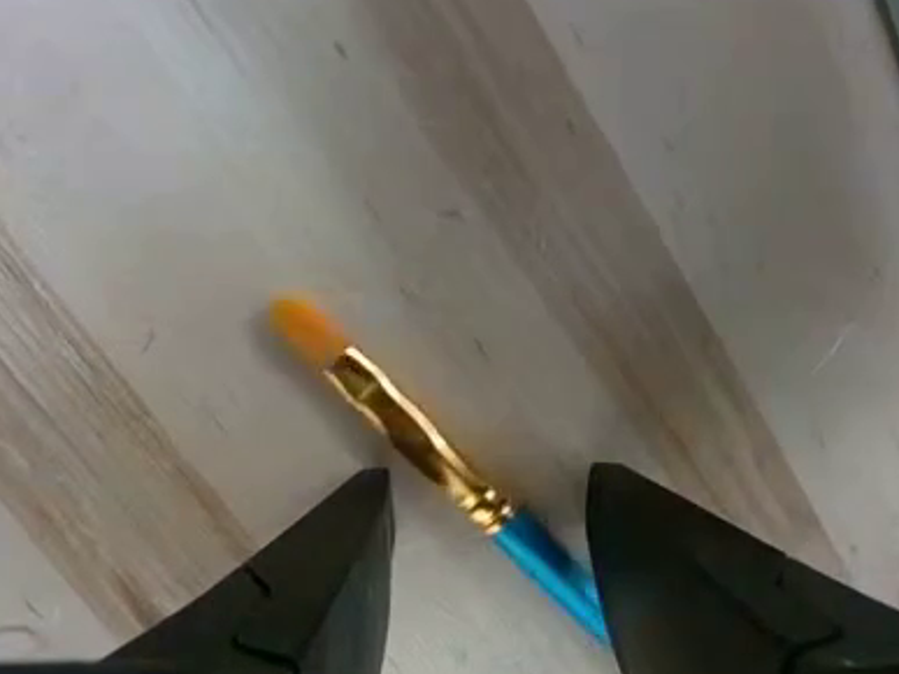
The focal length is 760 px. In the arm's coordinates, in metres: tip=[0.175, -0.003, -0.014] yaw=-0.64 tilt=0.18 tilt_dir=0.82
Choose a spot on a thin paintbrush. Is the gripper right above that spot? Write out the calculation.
Thin paintbrush: pixel (507, 521)
Going straight down, the gripper lands at: (506, 506)
Gap right in the picture ~ 0.000 m
Gap up in the picture ~ -0.001 m
Picture right, in the arm's axes = (cos(yaw), sin(yaw)) = (cos(-0.64), sin(-0.64)) = (0.802, -0.597)
Picture up, in the arm's axes = (-sin(yaw), cos(yaw)) = (0.597, 0.802)
Move = gap right * picture right + gap up * picture up = 0.000 * (0.802, -0.597) + (-0.001) * (0.597, 0.802) = (-0.001, -0.001) m
Target = tip + move = (0.175, -0.003) + (-0.001, -0.001) = (0.174, -0.004) m
Distance to move = sqrt((-0.001)**2 + (-0.001)**2) = 0.001 m
Lined up (within 0.02 m)? 0.001 < 0.02, so yes
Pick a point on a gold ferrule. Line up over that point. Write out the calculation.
Gold ferrule: pixel (356, 375)
Going straight down, the gripper lands at: (506, 506)
Gap right in the picture ~ -0.021 m
Gap up in the picture ~ 0.020 m
Picture right, in the arm's axes = (cos(yaw), sin(yaw)) = (cos(-0.64), sin(-0.64)) = (0.802, -0.597)
Picture up, in the arm's axes = (-sin(yaw), cos(yaw)) = (0.597, 0.802)
Move = gap right * picture right + gap up * picture up = -0.021 * (0.802, -0.597) + 0.020 * (0.597, 0.802) = (-0.005, 0.029) m
Target = tip + move = (0.175, -0.003) + (-0.005, 0.029) = (0.170, 0.026) m
Distance to move = sqrt((-0.005)**2 + 0.029**2) = 0.029 m
Lined up to begin with (within 0.02 m)? 0.029 >= 0.02, so no
